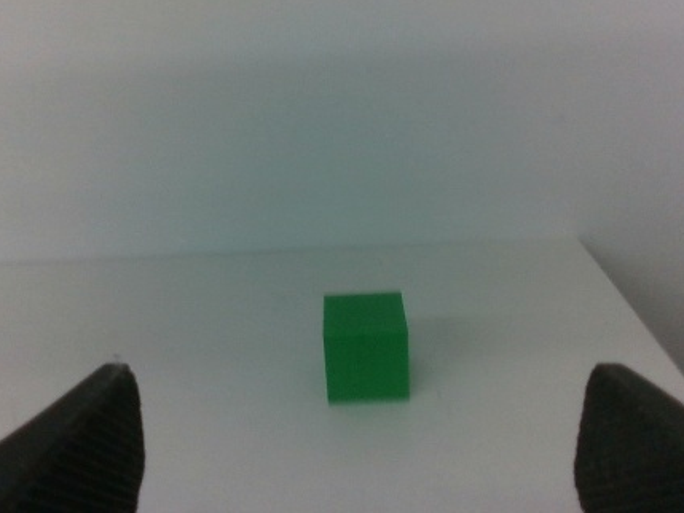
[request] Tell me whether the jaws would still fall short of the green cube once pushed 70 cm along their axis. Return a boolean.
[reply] False
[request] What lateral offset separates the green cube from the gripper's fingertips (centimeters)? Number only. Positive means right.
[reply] +1.7
